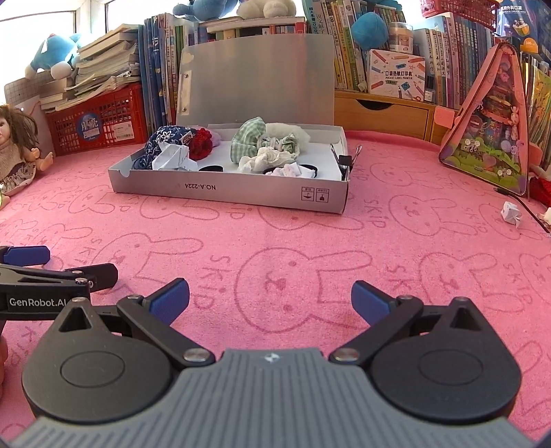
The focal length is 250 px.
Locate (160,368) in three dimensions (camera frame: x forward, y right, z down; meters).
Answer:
(0.048, -0.026, 0.035)

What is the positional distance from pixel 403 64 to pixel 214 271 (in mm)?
488

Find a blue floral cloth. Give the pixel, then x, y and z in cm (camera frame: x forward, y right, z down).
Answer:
(162, 136), at (32.7, -15.6, -11.6)

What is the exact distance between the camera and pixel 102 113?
0.483 metres

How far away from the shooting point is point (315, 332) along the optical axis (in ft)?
0.460

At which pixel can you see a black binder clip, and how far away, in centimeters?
(345, 162), 26.2 centimeters

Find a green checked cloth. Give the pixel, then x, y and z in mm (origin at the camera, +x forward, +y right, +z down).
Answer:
[250,140], at (333, -30, -106)

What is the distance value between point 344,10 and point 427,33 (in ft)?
0.585

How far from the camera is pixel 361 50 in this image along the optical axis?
428mm

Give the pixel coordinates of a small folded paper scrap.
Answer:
[510, 214]

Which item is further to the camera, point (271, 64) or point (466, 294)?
point (271, 64)

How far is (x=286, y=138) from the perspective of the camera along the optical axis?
12.84 inches

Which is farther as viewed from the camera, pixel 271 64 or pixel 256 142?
pixel 271 64

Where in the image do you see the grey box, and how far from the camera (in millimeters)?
(227,191), 254 millimeters

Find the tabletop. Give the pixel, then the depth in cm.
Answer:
[276, 241], 21.1 cm

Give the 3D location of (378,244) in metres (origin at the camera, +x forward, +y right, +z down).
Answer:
(0.205, 0.090, 0.021)

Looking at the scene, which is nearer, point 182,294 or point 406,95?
point 182,294

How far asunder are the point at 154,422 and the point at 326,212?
0.745ft

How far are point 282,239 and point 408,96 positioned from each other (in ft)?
1.361

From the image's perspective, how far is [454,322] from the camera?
2.62 inches

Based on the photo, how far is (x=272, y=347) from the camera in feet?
0.436

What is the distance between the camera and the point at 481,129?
0.957 ft

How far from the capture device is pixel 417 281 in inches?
6.57
